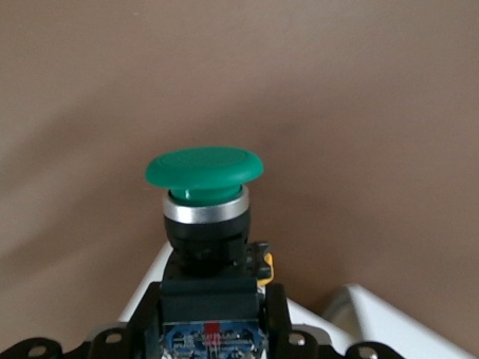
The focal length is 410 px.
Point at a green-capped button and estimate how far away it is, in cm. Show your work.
Pixel: (205, 171)
Opposite edges: (145, 175), (259, 175)
Span in pixels = 259 - 145 = 114 px
Actual span ~ 3.7 cm
Distance = focal length * actual span / span in pixels = 410 * 3.7 / 114 = 13.3 cm
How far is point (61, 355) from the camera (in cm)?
11.2
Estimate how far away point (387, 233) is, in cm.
40.4
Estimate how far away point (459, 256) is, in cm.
40.4
